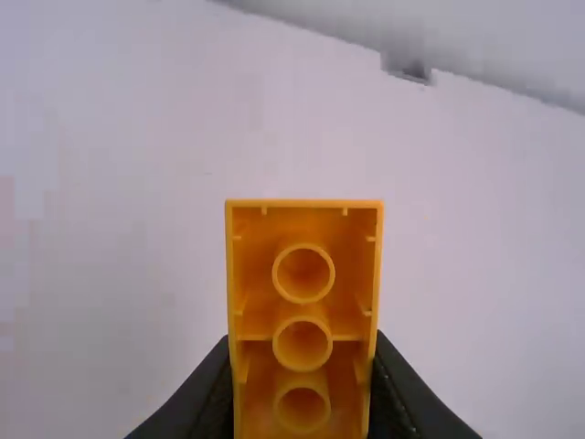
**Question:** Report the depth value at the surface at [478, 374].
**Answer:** 0.304 m.

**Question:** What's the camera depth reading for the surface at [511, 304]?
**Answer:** 0.345 m.

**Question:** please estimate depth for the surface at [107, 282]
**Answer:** 0.225 m.

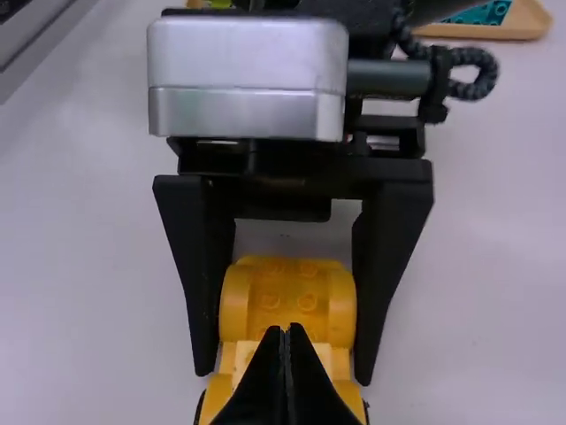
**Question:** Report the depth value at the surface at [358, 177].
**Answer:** 0.126 m.

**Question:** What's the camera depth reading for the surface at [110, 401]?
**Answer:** 0.144 m.

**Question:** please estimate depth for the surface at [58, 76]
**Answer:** 0.296 m.

